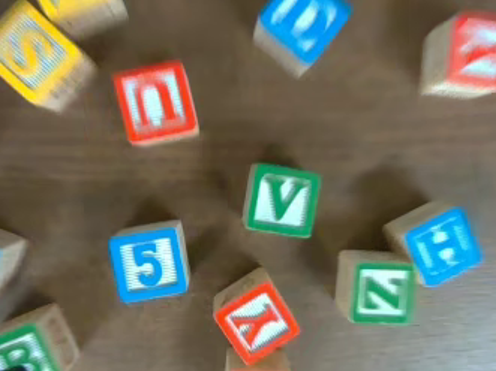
Question: How wide is the red-lettered block near (153, 96) from the gripper's point of view? No need to be exact. Reply in plain English.
Answer: About 3 centimeters.

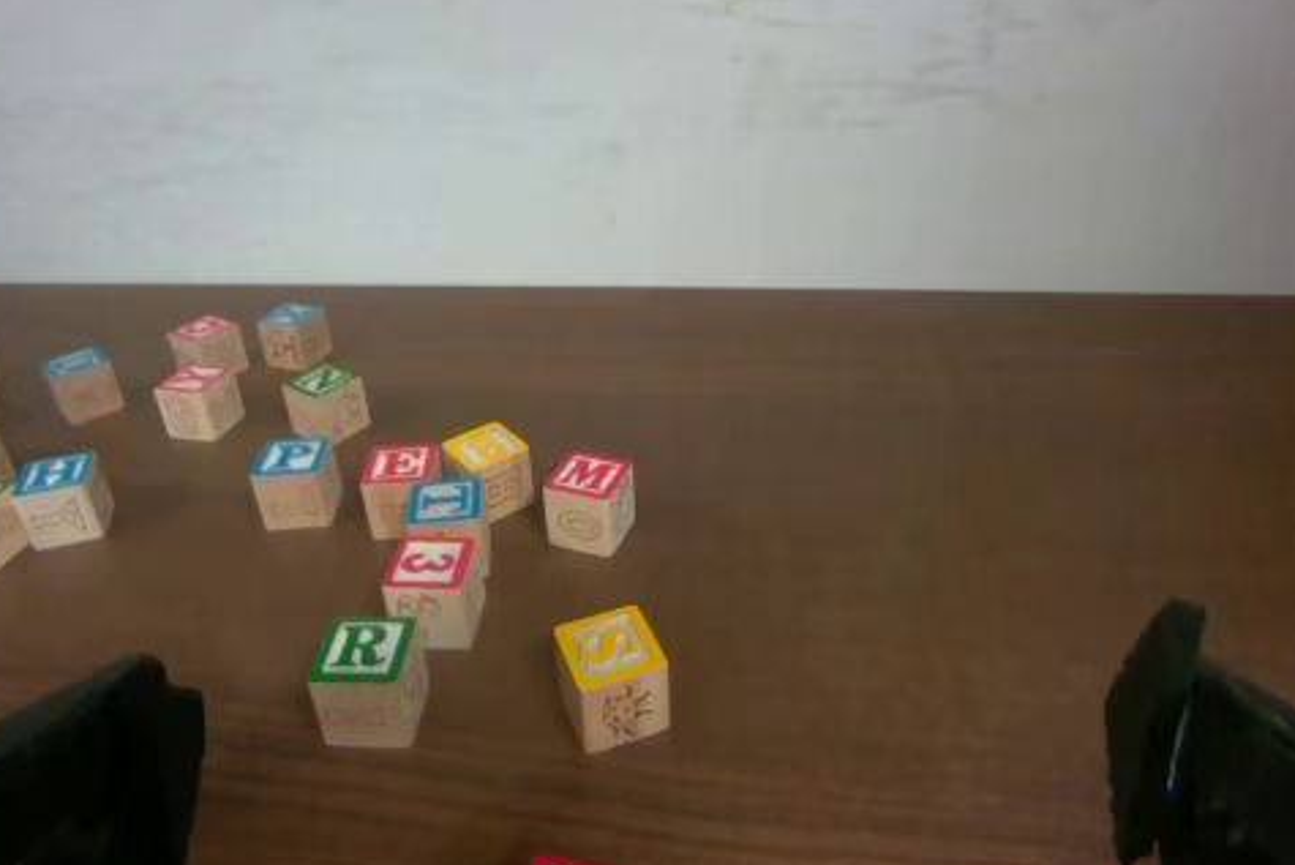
Question: How wide is the yellow block near (612, 650) from the gripper's point of view? No need to be exact. Reply in plain English.
Answer: About 3 centimeters.

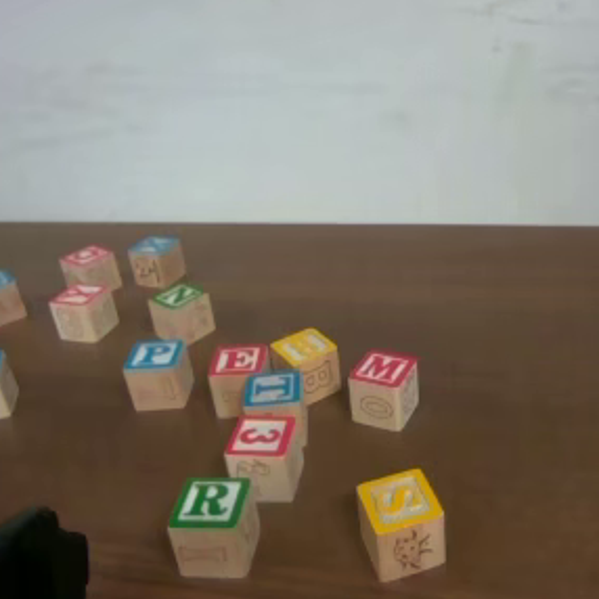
Question: How wide is the block near (401, 520) from the gripper's point of view? No need to be exact. Reply in plain English.
Answer: About 3 centimeters.

